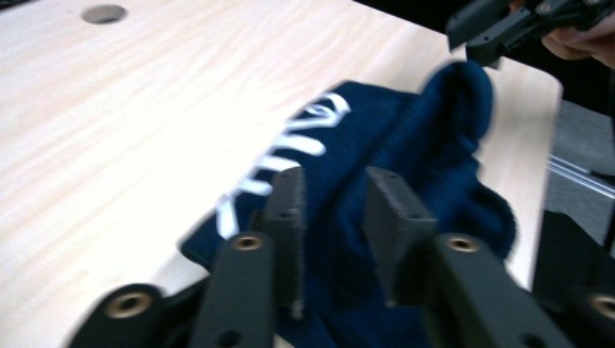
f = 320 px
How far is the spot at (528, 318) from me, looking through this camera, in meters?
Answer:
0.050 meters
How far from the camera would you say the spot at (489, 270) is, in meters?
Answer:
0.062 meters
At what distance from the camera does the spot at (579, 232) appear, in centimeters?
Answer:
34.7 centimeters
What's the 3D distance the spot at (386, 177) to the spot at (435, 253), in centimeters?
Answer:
3.5 centimeters
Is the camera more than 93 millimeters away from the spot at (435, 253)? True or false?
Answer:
false
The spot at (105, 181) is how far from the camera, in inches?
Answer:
9.6 inches
